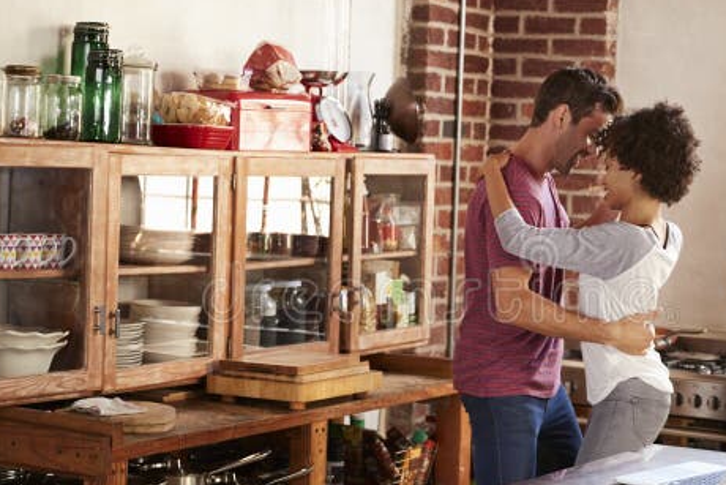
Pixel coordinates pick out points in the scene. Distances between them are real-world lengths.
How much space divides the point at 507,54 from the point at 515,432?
2.56 metres

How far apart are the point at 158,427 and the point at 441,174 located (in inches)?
91.9

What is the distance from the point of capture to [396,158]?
5204mm

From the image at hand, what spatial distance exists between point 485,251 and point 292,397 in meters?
0.76

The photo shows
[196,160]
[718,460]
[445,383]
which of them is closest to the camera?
[718,460]

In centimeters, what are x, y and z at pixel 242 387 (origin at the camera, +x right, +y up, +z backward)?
(-35, -43, -446)

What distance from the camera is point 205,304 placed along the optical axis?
447 centimetres

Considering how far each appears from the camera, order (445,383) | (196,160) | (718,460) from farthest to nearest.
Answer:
1. (445,383)
2. (196,160)
3. (718,460)

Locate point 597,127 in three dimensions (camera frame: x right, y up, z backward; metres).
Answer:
(0.65, 0.32, -4.15)

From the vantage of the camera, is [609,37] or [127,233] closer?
[127,233]

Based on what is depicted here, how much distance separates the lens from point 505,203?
13.2 feet

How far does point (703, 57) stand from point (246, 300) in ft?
8.00

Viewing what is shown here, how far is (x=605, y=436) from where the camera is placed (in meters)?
3.84

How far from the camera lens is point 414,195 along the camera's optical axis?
17.5 ft

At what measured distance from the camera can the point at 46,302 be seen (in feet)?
13.2

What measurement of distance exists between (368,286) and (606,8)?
1779 mm

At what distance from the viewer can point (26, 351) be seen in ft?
12.9

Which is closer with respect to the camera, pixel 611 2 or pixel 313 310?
pixel 313 310

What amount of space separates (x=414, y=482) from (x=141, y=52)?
1755mm

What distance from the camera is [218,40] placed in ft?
16.3

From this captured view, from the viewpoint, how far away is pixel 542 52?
6.22m

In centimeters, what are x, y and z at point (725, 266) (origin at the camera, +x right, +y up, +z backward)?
(146, -9, -603)

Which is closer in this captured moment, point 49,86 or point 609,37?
point 49,86
